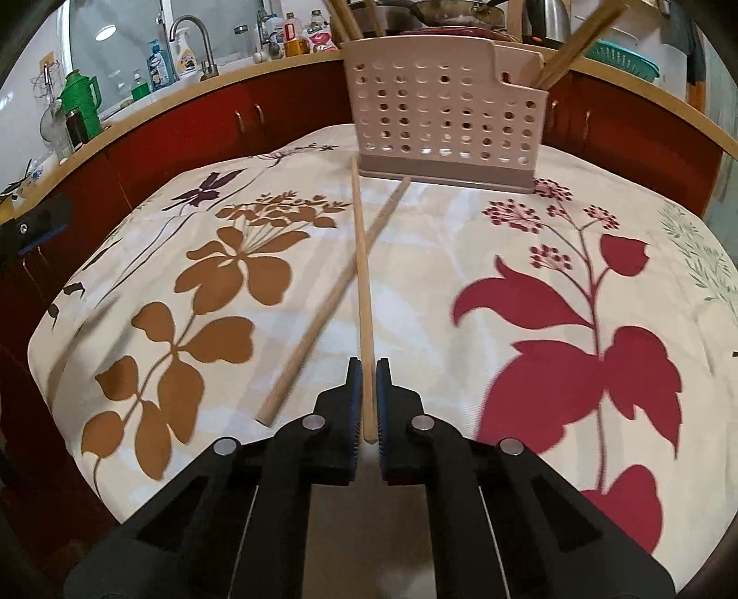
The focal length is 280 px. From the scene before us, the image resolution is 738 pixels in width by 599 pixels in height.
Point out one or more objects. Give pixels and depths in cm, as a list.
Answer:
- tabletop (577, 221): 20.0 cm
- cloth (461, 277): 16.7 cm
- pink perforated holder (443, 106): 20.0 cm

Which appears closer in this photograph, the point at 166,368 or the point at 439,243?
the point at 166,368

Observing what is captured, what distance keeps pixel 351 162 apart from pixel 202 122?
0.56 m

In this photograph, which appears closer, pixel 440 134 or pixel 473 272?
pixel 473 272

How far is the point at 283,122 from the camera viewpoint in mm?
712

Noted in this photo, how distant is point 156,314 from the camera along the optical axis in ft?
0.57

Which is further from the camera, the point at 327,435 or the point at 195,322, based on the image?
the point at 195,322

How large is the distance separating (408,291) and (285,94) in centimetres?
82.6

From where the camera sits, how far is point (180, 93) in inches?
17.61

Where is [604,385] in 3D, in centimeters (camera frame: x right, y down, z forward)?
(12.1, 4.6, 10.5)

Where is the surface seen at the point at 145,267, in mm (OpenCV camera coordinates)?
(-231, -31, 225)

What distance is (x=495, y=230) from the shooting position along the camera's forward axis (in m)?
0.20

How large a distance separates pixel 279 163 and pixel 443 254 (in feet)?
0.93

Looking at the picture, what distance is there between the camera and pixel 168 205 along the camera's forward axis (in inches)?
13.09

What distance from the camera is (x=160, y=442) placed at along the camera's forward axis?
108 millimetres

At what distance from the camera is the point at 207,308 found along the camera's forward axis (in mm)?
172

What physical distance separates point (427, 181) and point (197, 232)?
23.6 cm

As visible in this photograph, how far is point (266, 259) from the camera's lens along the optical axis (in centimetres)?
20.1
